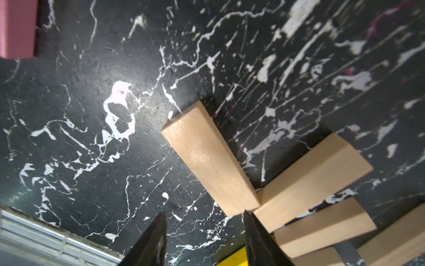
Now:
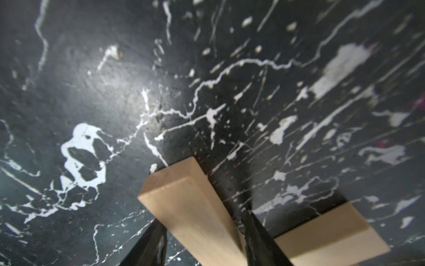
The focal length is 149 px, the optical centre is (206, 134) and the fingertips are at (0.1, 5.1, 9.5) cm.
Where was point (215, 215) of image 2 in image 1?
[219, 143]
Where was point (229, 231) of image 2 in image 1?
[234, 163]
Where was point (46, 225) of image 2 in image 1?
[89, 180]
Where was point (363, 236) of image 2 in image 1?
[345, 155]
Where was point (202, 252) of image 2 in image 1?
[213, 184]
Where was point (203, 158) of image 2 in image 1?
[208, 101]
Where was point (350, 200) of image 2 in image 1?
[334, 131]
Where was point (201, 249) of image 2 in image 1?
[212, 181]
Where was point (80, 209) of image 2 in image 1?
[116, 161]
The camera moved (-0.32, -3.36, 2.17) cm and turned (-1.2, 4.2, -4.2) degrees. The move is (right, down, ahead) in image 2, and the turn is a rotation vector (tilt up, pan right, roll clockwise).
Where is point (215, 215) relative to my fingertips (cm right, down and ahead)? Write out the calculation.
In image 1: (219, 143)
Lens distortion: small
Corrected for the turn = (219, 143) rotated by (1.2, -4.2, 4.2) degrees = (207, 140)
Disparity in y = 140 - 215 = -75 px
Pixels from centre = 140 - 134 = 6 px
Depth = (focal length * move down - pixels from centre * move ahead) / disparity = (149 * (-3.36) - 6 * 2.17) / (-75) = (-500.64 - 13.02) / (-75) = -513.66 / (-75) = 6.8 cm
Right of the camera ≈ 0.4 cm
Down from the camera ≈ 3.4 cm
From the fingertips = (right, down, depth) - fingertips = (0.4, 3.4, 6.8) - (0.1, 5.1, 9.5) = (0.3, -1.7, -2.7) cm
Would the fingertips close on that exact spot? no
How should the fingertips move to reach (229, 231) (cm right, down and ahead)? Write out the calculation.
In image 1: (234, 163)
Lens distortion: small
Corrected for the turn = (234, 163) rotated by (1.2, -4.2, 4.2) degrees = (221, 161)
Disparity in y = 161 - 231 = -70 px
Pixels from centre = 161 - 134 = 27 px
Depth = (focal length * move down - pixels from centre * move ahead) / disparity = (149 * (-3.36) - 27 * 2.17) / (-70) = (-500.64 - 58.59) / (-70) = -559.23 / (-70) = 8.0 cm
Right of the camera ≈ 1.2 cm
Down from the camera ≈ 4.9 cm
From the fingertips = (right, down, depth) - fingertips = (1.2, 4.9, 8.0) - (0.1, 5.1, 9.5) = (1.1, -0.2, -1.5) cm
Would the fingertips close on that exact spot? yes
